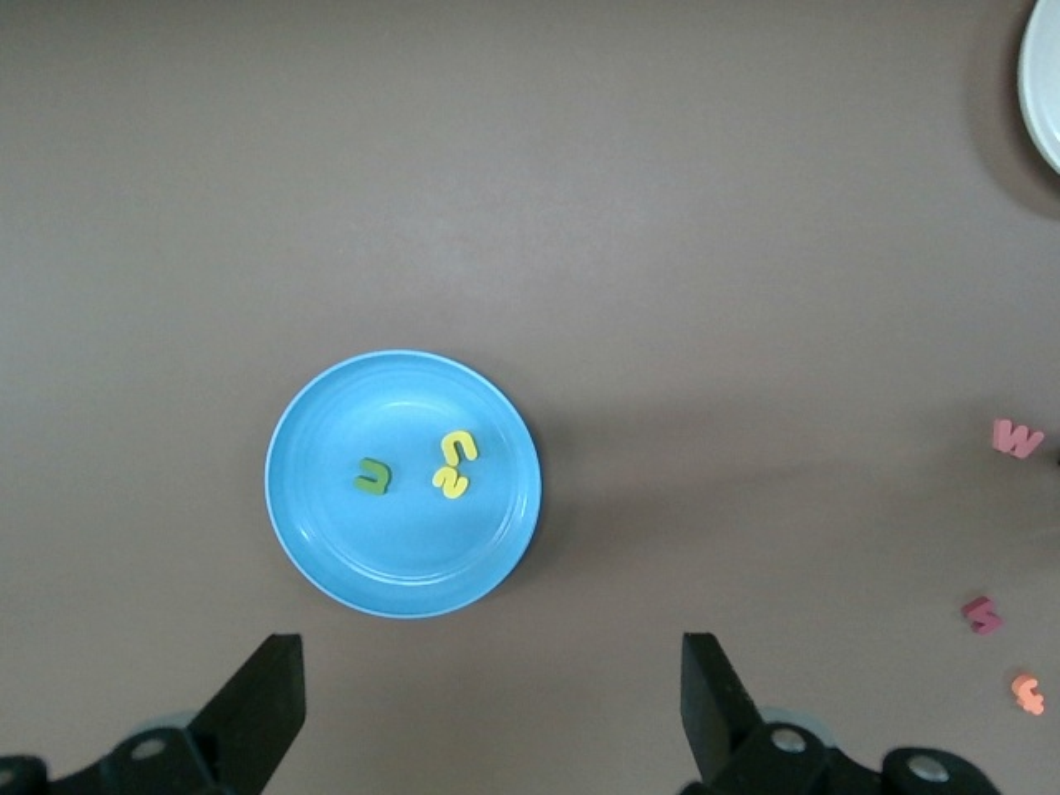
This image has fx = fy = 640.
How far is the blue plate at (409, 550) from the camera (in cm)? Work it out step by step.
Actual size ~ 19.7 cm
Opposite edges: (265, 484), (540, 484)
Apparent size = 540 - 265 = 275 px
Distance = focal length * actual size / apparent size = 640 * 19.7 / 275 = 45.8 cm
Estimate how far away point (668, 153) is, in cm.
45.4
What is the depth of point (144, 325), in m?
0.464
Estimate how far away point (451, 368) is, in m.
0.451
